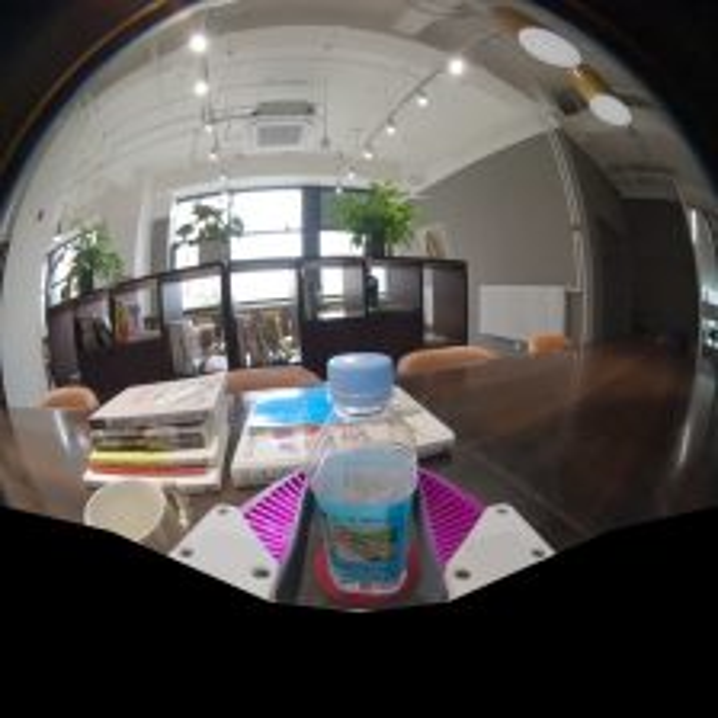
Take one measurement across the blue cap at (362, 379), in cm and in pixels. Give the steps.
True size ≈ 3.0 cm
Endpoints: (328, 379), (392, 379)
Size in pixels = 392 - 328 = 64 px
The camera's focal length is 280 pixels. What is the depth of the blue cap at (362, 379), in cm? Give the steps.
Depth = focal length × true size / size in pixels = 280 × 3.0 / 64 = 13.1 cm
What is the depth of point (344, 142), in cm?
419.2
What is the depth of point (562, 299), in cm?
241.8
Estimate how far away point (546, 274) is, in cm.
263.4
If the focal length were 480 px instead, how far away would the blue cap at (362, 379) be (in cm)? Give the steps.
Depth = focal length × true size / size in pixels = 480 × 3.0 / 64 = 22.5 cm
